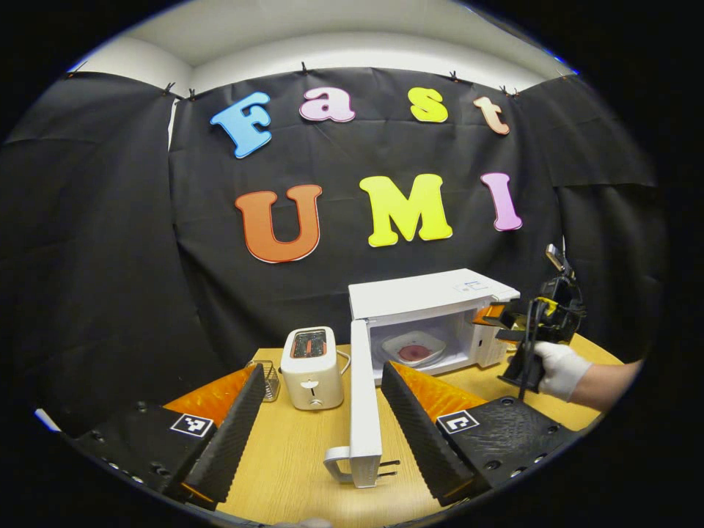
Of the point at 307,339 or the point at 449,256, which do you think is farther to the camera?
the point at 449,256

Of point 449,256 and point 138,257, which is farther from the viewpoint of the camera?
point 449,256

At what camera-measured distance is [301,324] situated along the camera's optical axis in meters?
0.83

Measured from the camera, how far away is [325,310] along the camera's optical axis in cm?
84.4

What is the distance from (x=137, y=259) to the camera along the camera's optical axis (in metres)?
0.54

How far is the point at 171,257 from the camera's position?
67.8 centimetres

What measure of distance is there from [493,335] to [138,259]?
1.10 m

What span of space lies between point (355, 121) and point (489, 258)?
86.4 centimetres

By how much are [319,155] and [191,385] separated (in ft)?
3.76

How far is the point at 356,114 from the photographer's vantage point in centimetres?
80.1

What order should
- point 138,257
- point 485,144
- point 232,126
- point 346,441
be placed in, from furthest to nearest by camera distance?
point 485,144 > point 232,126 > point 138,257 > point 346,441

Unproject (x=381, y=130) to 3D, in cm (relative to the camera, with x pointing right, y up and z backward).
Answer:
(13.9, 63.0, -82.6)

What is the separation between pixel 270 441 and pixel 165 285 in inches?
26.71

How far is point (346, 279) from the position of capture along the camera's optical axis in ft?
2.81

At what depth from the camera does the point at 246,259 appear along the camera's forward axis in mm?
783

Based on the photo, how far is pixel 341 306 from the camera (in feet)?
2.80

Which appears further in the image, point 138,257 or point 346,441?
point 138,257

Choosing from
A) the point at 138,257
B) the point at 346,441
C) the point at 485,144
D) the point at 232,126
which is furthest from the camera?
the point at 485,144

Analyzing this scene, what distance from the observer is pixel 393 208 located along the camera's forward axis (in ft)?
2.86

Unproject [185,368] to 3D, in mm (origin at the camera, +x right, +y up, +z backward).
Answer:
(-619, -455, -641)

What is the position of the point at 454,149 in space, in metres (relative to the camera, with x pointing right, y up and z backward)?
(0.472, 0.575, -0.866)

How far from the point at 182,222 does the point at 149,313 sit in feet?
1.36

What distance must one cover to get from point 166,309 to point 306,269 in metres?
0.56
